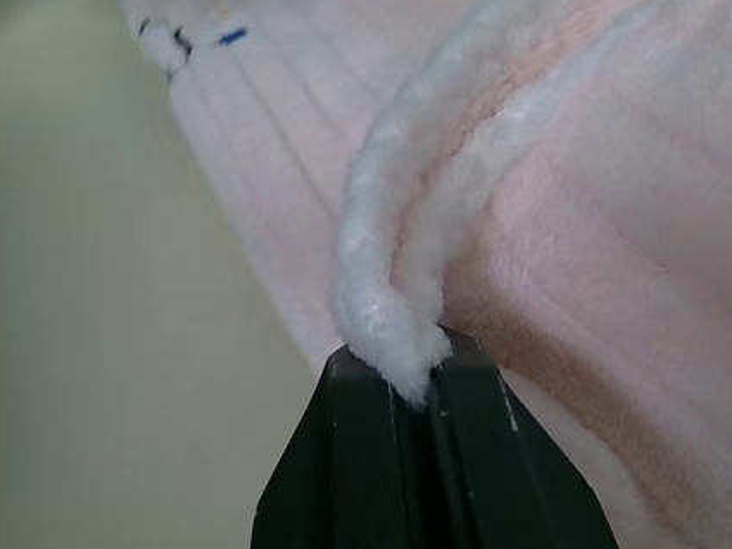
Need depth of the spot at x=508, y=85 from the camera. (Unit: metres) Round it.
It's roughly 0.11 metres from the lens.
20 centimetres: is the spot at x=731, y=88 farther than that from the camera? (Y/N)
N.
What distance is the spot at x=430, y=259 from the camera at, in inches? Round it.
Roughly 4 inches.
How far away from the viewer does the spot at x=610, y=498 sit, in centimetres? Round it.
Estimated at 8 centimetres.
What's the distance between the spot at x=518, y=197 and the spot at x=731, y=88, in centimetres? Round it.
Around 3 centimetres, point to point.
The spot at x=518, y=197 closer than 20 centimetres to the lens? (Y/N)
Y.
